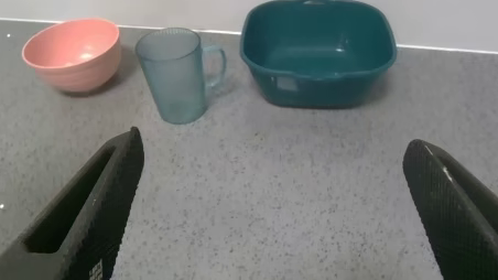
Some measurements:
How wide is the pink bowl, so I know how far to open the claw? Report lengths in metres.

0.141 meters

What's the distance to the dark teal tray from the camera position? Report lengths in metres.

Somewhere near 0.605 meters.

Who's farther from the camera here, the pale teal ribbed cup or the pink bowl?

The farther one is the pink bowl.

